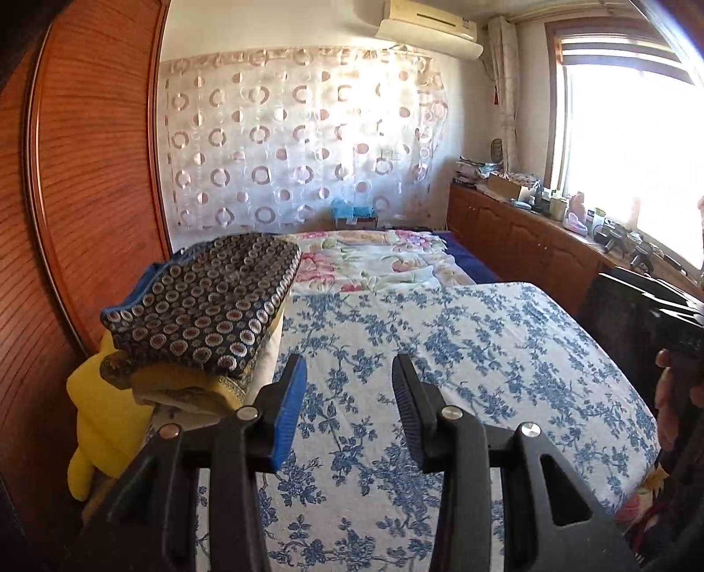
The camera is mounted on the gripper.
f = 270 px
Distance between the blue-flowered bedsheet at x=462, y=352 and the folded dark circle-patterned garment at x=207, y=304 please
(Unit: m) About 0.318 m.
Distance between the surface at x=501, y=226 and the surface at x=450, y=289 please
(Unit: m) About 1.485 m.
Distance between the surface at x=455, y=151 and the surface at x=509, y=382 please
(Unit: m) About 2.227 m.
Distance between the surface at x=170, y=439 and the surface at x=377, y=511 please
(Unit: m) About 0.187 m.
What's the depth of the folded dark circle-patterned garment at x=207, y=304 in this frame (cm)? About 26.7 cm.
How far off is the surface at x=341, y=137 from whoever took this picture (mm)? About 1754 mm.
